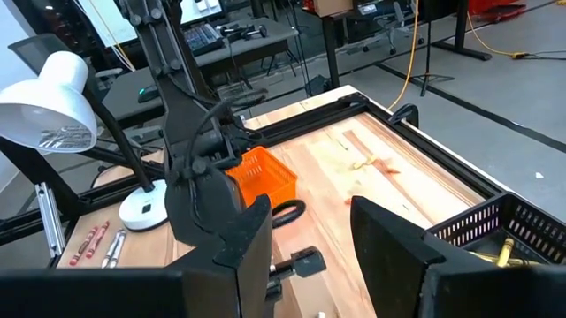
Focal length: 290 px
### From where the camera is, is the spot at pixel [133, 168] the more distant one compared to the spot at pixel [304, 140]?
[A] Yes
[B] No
B

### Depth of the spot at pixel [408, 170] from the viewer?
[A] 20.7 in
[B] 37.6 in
A

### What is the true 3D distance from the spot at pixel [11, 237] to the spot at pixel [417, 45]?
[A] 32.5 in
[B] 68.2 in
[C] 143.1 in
C

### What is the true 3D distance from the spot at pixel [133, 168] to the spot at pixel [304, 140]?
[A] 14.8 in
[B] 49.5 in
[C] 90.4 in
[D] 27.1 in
A

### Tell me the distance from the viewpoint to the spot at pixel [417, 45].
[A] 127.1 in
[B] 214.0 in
A

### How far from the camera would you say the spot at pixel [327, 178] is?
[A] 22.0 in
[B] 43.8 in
A

